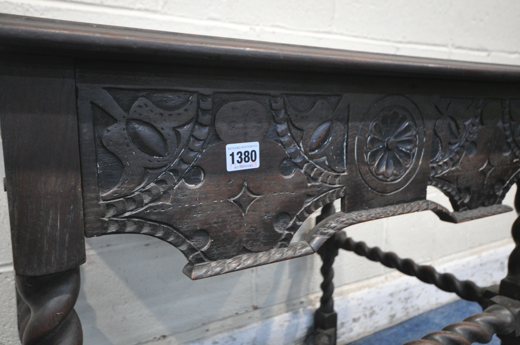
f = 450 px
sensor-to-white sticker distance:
43.0 centimetres.
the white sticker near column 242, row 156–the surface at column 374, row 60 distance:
15.8 centimetres.
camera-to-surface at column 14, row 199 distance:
35.3 centimetres.
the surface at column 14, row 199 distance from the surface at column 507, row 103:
57.3 centimetres.
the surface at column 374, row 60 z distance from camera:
43.9 centimetres.
